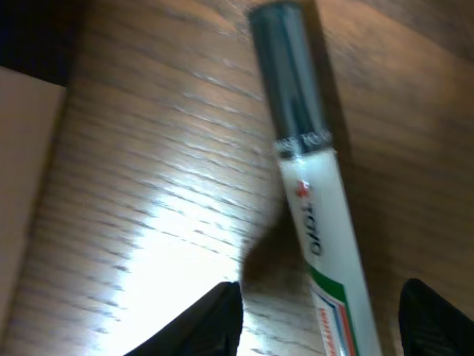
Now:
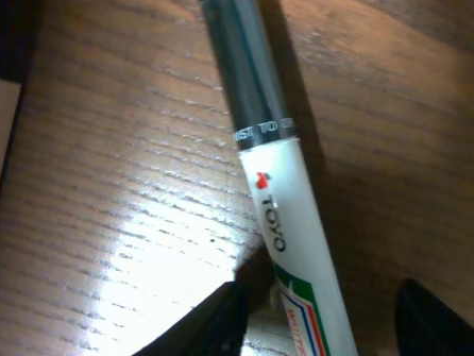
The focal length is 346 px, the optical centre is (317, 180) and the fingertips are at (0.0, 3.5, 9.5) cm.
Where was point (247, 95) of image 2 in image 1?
[289, 107]
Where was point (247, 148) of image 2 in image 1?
[287, 157]
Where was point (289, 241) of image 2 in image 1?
[325, 247]
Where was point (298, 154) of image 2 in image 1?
[335, 166]
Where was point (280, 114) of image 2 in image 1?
[320, 126]
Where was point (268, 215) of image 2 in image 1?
[306, 221]
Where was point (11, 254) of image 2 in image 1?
[49, 249]
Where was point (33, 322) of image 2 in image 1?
[69, 314]
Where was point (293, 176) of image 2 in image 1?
[331, 187]
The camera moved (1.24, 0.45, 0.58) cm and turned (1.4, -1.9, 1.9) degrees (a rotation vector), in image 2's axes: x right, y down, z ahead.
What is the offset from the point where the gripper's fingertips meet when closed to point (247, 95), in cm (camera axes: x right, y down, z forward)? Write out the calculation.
In image 1: (289, 107)
Lens distortion: small
Corrected for the turn = (289, 107) rotated by (-1.4, 1.9, -1.9) degrees = (298, 117)
Disparity in x = 298 - 247 = 51 px
Pixels from centre = 298 - 317 = -19 px
Depth = (focal length * move right - pixels from centre * move ahead) / disparity = (346 * 1.24 - (-19) * 0.58) / 51 = (429.04 - (-11.02)) / 51 = 440.06 / 51 = 8.6 cm
Right of the camera = (x - centre x) * depth / focal length = (247 - 317) * 8.6 / 346 = -1.7 cm
Down from the camera = (y - centre y) * depth / focal length = (95 - 180) * 8.6 / 346 = -2.1 cm
From the fingertips = (right, down, depth) - fingertips = (-1.7, -2.1, 8.6) - (0.0, 3.5, 9.5) = (-1.7, -5.6, -0.9) cm
Between the fingers? no
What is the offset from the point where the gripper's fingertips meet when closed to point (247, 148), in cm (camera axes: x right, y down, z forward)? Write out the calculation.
In image 1: (287, 157)
Lens distortion: small
Corrected for the turn = (287, 157) rotated by (-1.4, 1.9, -1.9) degrees = (298, 166)
Disparity in x = 298 - 247 = 51 px
Pixels from centre = 298 - 317 = -19 px
Depth = (focal length * move right - pixels from centre * move ahead) / disparity = (346 * 1.24 - (-19) * 0.58) / 51 = (429.04 - (-11.02)) / 51 = 440.06 / 51 = 8.6 cm
Right of the camera = (x - centre x) * depth / focal length = (247 - 317) * 8.6 / 346 = -1.7 cm
Down from the camera = (y - centre y) * depth / focal length = (148 - 180) * 8.6 / 346 = -0.8 cm
From the fingertips = (right, down, depth) - fingertips = (-1.7, -0.8, 8.6) - (0.0, 3.5, 9.5) = (-1.7, -4.3, -0.9) cm
Between the fingers? no
